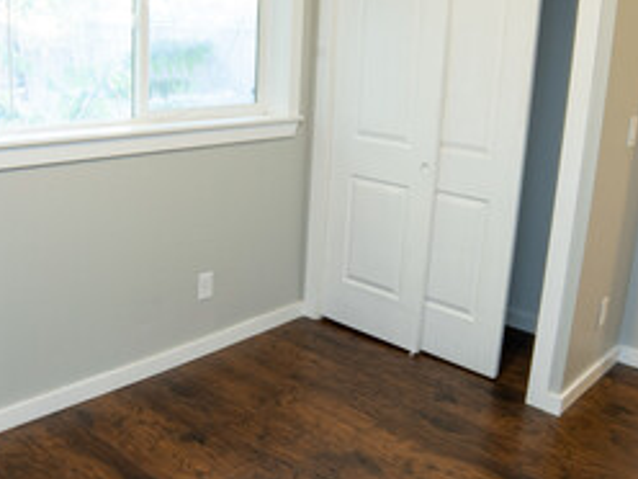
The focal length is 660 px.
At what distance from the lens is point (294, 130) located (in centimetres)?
323

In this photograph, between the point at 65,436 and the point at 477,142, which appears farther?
the point at 477,142

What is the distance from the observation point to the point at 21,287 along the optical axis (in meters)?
2.34

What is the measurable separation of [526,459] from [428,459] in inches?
13.7

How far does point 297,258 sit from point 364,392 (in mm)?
858

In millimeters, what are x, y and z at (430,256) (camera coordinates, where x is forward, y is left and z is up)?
(3141, -489, -60)

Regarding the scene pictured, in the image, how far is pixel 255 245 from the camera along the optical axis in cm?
324

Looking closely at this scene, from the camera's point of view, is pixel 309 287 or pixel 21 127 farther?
pixel 309 287

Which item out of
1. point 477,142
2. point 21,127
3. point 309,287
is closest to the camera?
point 21,127

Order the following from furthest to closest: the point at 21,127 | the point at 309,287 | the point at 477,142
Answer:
1. the point at 309,287
2. the point at 477,142
3. the point at 21,127

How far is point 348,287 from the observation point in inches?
136

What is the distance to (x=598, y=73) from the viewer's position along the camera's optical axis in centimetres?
248

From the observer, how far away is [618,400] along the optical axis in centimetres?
302

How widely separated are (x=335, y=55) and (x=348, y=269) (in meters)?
1.07

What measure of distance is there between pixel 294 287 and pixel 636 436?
5.33 feet

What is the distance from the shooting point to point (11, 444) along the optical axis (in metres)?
2.35

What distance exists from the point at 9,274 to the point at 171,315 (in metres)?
0.80

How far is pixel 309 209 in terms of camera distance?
345cm

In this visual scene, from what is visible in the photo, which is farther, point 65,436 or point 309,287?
point 309,287

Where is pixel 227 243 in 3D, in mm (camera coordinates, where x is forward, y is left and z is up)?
(3088, 445, -7)

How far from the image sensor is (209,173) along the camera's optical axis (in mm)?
2898

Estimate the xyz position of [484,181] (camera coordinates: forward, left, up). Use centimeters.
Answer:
(290, -68, 26)

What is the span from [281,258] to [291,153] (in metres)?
0.54
